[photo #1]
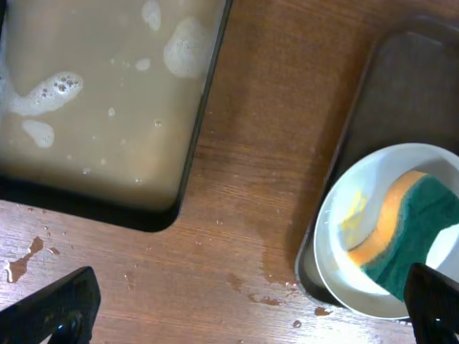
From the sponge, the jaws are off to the left as seen in the photo.
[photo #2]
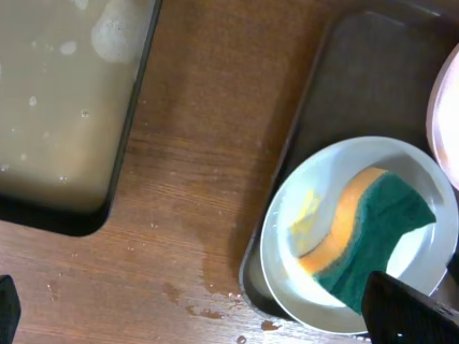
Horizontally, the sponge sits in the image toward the right.
